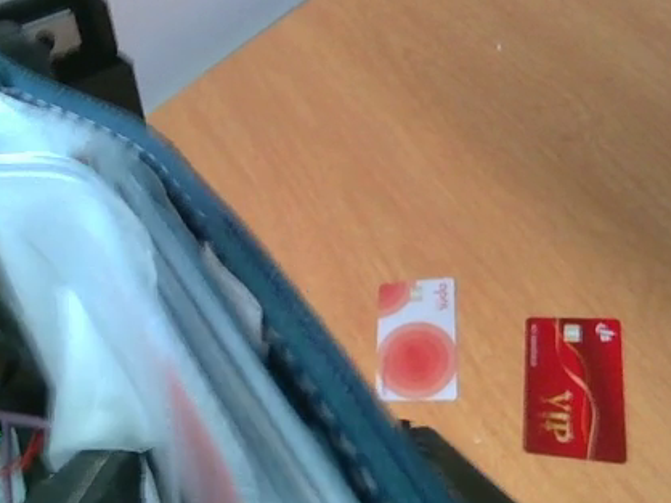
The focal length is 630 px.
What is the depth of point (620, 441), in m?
0.35
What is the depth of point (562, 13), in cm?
50.6
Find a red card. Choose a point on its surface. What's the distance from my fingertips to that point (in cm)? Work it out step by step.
Where the fingertips would meet: pixel (267, 460), depth: about 9.5 cm
Red card: pixel (573, 354), depth: about 38.1 cm
Ahead = object depth - fingertip depth = 38.1 - 9.5 = 28.6 cm
Right of the fingertips: about 18.8 cm
Down from the fingertips: about 3.8 cm
Total distance = sqrt(ahead^2 + right^2 + down^2) = sqrt(28.6^2 + 18.8^2 + 3.8^2) = 34.4 cm
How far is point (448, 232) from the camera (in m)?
0.46
